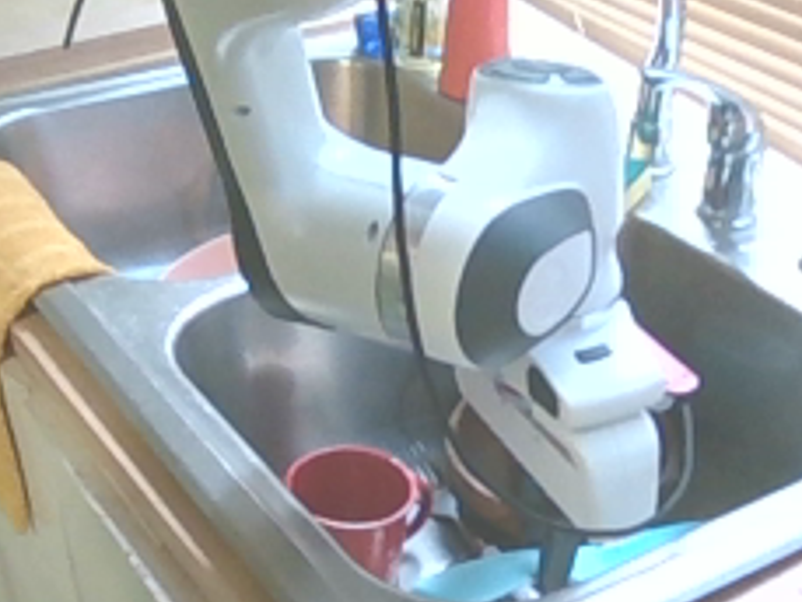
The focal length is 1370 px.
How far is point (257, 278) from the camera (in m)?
0.714
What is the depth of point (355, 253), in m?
0.674
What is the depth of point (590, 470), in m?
0.748
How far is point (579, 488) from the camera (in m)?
0.779
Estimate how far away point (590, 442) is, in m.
0.747
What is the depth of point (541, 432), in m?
0.810
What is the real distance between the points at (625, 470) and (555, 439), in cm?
5.9
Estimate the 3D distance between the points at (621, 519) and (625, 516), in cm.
0.3
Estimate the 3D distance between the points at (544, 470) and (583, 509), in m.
0.048
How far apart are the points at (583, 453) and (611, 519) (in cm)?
4.6
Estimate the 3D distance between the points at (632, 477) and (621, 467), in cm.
1.0
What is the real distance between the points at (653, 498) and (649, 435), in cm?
3.9
